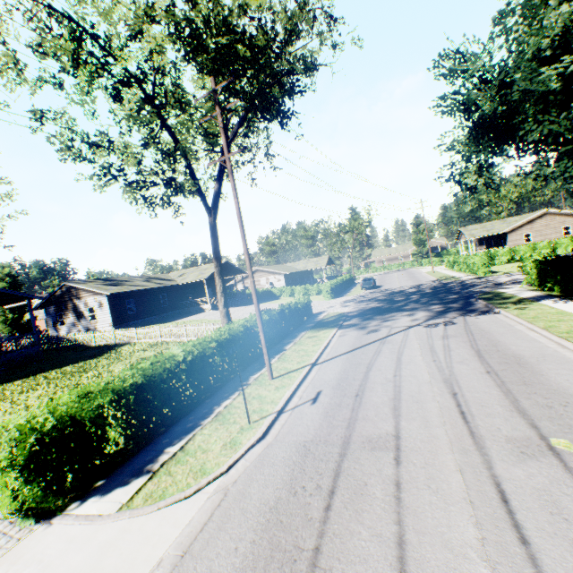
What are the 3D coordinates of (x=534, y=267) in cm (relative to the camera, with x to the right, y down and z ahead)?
(1644, -128, 1903)

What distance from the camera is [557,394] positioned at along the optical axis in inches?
275

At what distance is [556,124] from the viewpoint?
895cm

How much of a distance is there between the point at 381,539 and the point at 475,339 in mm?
10121

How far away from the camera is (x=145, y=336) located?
82.3 feet

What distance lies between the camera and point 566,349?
9.37 metres

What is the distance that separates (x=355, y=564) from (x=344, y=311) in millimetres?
21973

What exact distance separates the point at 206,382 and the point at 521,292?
2042cm

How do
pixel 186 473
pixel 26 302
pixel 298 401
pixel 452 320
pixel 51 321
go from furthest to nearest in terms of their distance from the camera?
pixel 51 321 > pixel 26 302 > pixel 452 320 > pixel 298 401 > pixel 186 473

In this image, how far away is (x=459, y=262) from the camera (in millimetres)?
40531

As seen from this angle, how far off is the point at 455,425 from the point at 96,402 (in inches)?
341

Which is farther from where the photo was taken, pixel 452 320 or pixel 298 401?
pixel 452 320

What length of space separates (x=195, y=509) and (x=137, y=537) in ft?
3.26

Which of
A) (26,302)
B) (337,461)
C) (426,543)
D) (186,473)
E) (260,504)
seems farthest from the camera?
(26,302)

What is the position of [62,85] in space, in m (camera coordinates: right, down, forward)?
(-10.82, -9.70, 13.83)

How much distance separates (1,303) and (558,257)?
35.1m

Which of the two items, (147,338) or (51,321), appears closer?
(147,338)

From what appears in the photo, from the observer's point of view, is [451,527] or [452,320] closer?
[451,527]

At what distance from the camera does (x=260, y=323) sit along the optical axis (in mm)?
11305

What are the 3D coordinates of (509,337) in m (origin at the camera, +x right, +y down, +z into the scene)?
(8.84, 2.04, 11.34)

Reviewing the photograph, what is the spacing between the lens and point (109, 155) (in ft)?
49.4

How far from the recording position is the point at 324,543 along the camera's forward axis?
4.30 meters

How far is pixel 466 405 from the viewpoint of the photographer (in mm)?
7242
